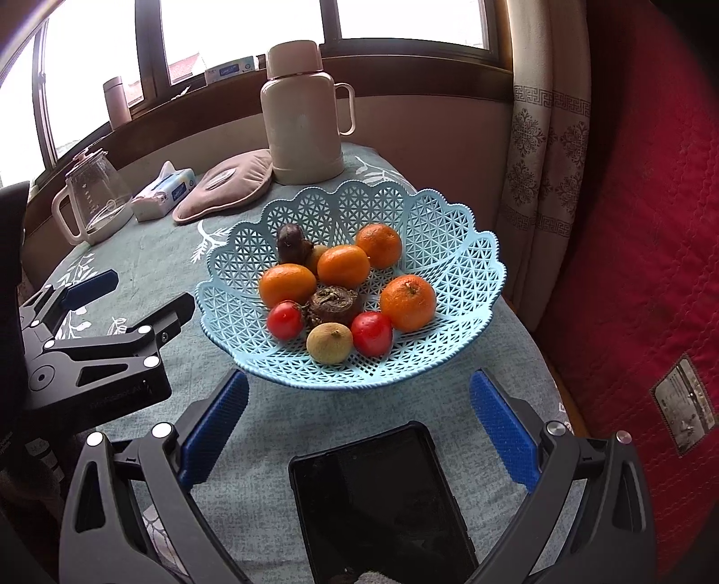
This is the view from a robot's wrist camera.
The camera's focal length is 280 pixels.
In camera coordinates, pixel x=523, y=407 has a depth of 77 mm.
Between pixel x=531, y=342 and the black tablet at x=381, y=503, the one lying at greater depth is pixel x=531, y=342.
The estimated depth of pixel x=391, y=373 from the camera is 146 mm.
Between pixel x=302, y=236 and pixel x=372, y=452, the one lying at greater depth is pixel x=302, y=236.
